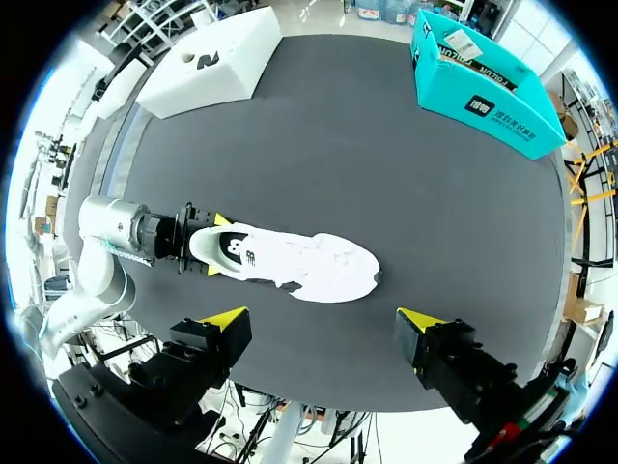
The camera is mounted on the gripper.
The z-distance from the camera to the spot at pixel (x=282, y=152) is 36.9 cm.
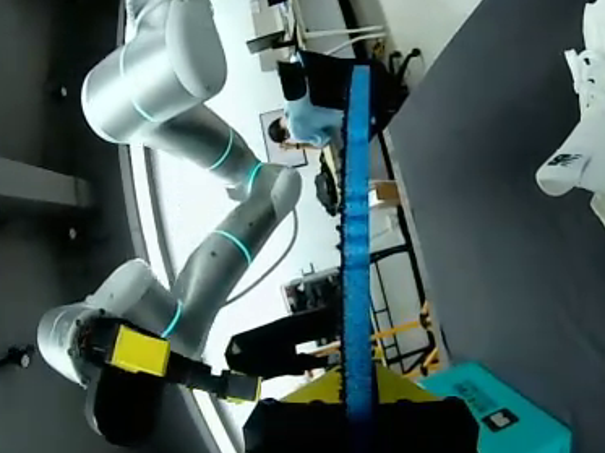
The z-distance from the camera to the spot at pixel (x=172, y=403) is 284.8 cm.
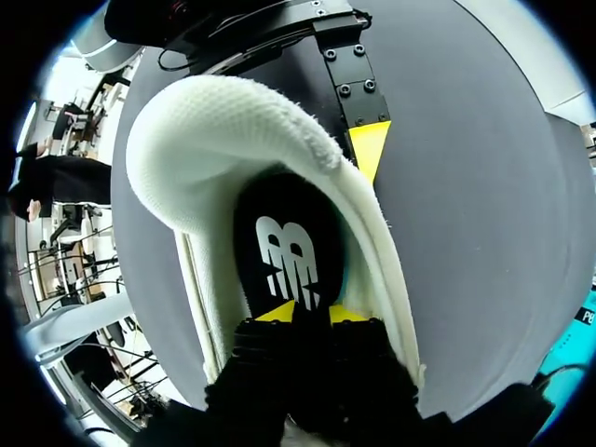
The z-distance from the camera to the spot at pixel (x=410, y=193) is 11.9 cm.
